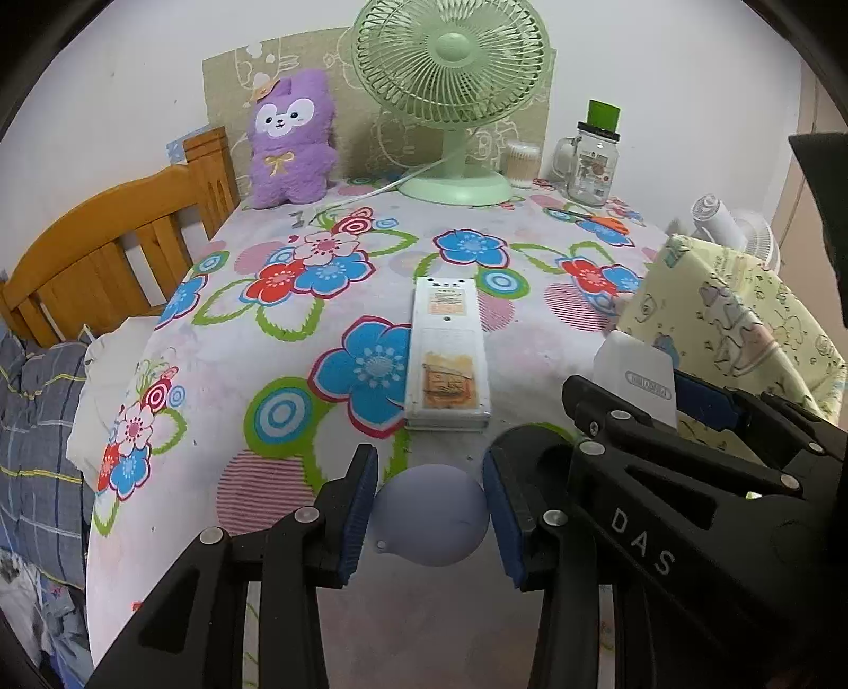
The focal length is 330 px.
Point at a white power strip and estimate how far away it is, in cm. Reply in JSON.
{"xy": [445, 371], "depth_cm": 17.6}
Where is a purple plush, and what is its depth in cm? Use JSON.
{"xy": [290, 123], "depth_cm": 32.1}
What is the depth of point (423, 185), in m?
0.40
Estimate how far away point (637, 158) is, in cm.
49.5
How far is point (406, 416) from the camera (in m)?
0.16
